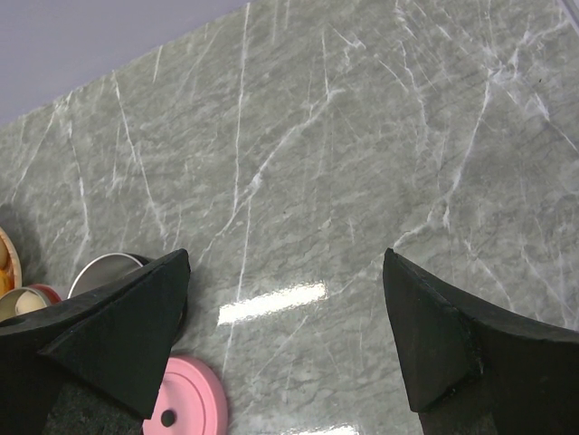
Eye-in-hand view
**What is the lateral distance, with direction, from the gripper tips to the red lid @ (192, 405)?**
Left by 10.4 cm

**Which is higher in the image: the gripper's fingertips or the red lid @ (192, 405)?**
The gripper's fingertips

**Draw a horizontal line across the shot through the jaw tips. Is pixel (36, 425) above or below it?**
Below

